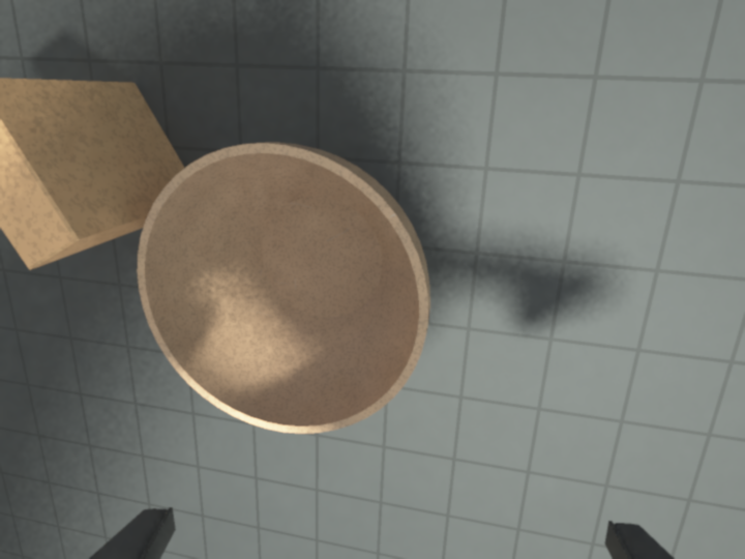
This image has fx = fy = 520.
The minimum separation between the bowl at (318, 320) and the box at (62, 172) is 0.8 cm.
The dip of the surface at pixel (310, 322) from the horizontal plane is 46 deg.
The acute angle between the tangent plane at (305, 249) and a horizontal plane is 0 deg.
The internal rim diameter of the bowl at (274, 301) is 9.3 cm.
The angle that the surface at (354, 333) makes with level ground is 51 deg.
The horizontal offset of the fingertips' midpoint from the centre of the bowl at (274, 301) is 6.0 cm.
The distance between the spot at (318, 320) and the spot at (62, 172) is 10.5 cm.
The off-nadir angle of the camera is 23 deg.
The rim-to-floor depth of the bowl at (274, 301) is 4.7 cm.
